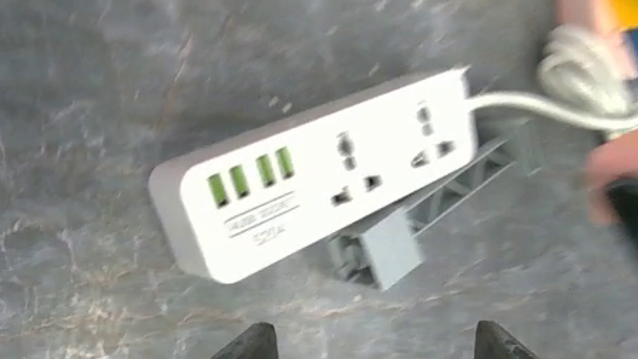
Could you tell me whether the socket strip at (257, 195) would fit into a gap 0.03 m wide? no
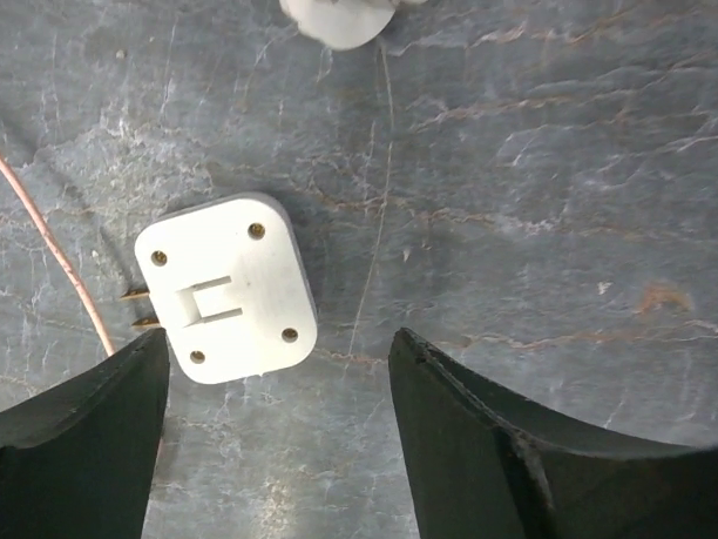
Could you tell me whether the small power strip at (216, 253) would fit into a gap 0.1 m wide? yes
